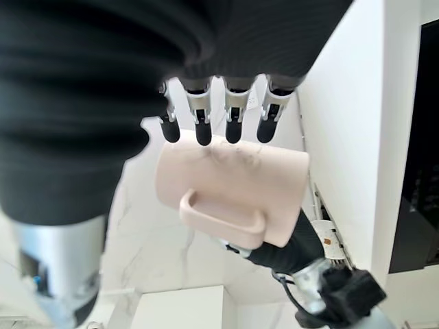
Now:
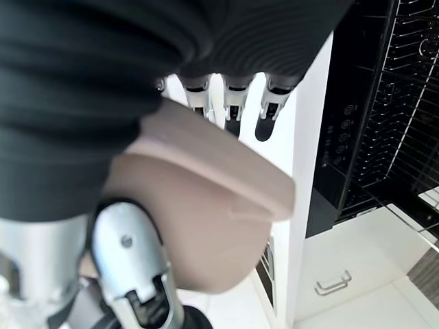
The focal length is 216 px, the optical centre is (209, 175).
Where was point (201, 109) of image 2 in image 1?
on the gripper
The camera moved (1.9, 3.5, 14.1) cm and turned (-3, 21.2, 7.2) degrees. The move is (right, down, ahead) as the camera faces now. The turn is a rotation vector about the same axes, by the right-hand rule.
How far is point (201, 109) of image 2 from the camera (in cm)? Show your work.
Same point in image 1: it moves with the camera, so can't triangulate
Depth by eye: about 14.7 cm
